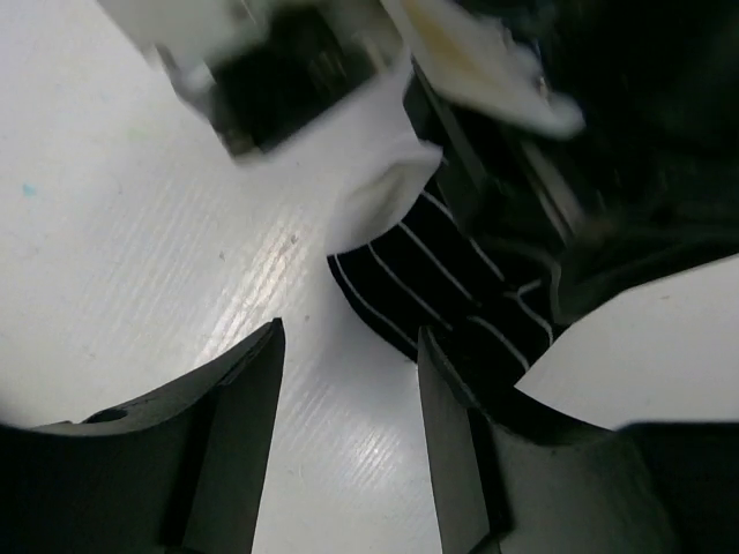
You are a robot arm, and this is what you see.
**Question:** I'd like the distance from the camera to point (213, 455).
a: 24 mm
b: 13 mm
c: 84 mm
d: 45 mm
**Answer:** c

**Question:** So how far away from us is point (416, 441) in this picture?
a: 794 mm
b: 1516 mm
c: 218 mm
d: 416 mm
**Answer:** c

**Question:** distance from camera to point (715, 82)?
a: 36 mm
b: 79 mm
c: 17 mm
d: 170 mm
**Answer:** b

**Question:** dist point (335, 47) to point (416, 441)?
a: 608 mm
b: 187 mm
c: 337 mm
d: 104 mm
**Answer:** b

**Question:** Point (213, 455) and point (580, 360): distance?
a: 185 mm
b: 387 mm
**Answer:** a

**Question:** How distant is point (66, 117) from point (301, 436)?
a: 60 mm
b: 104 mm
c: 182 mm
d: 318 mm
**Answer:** c

